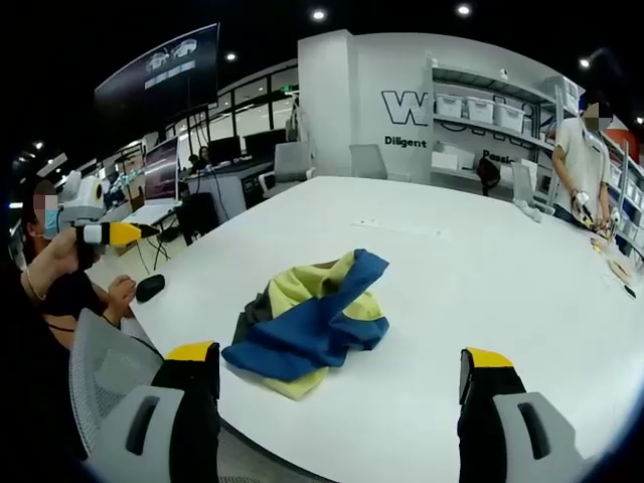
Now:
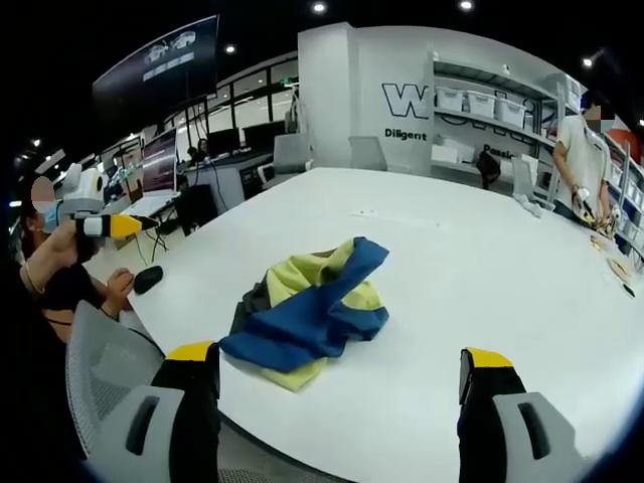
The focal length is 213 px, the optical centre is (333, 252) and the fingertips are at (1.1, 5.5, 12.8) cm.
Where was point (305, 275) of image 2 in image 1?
[306, 286]
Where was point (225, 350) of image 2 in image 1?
[228, 360]
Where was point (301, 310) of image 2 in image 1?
[302, 321]
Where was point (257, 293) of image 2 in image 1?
[259, 304]
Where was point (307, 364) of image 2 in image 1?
[309, 374]
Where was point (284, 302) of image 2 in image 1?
[285, 313]
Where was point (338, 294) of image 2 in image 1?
[340, 305]
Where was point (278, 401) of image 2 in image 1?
[280, 409]
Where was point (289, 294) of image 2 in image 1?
[290, 305]
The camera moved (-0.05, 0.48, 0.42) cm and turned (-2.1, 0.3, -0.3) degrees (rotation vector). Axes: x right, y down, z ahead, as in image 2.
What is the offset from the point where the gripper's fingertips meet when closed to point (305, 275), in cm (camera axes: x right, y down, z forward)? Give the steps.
In image 1: (306, 286)
Lens distortion: small
Corrected for the turn = (306, 286) rotated by (2.1, -0.3, 0.3) degrees = (305, 278)
Shift in y = 278 - 275 = 3 px, too small to triangulate
Depth ~ 31.3 cm
Right of the camera = (x - centre x) * depth / focal length = (305 - 333) * 31.3 / 213 = -4.1 cm
Down from the camera = (y - centre y) * depth / focal length = (275 - 252) * 31.3 / 213 = 3.4 cm
From the fingertips = (right, down, depth) - fingertips = (-4.1, 3.4, 31.3) - (1.1, 5.5, 12.8) = (-5.2, -2.1, 18.5) cm
Between the fingers? no
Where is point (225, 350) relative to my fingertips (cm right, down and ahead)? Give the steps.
In image 1: (228, 360)
Lens distortion: too large to triangulate
Depth ~ 24.0 cm
Right of the camera ~ -14.6 cm
Down from the camera ~ 13.4 cm
From the fingertips = (right, down, depth) - fingertips = (-14.6, 13.4, 24.0) - (1.1, 5.5, 12.8) = (-15.7, 7.9, 11.2) cm
Between the fingers? no
